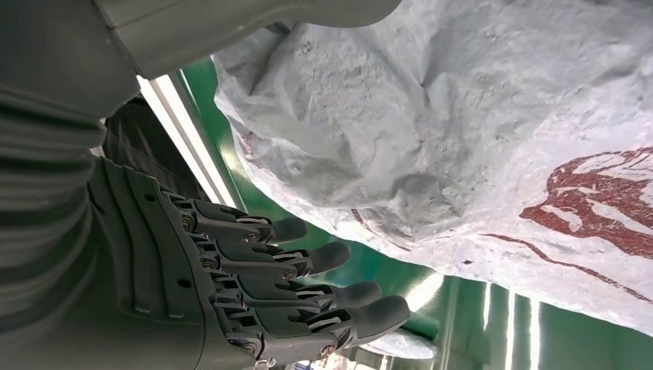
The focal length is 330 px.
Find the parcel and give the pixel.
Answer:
(477, 131)

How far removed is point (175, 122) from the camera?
11.50 inches
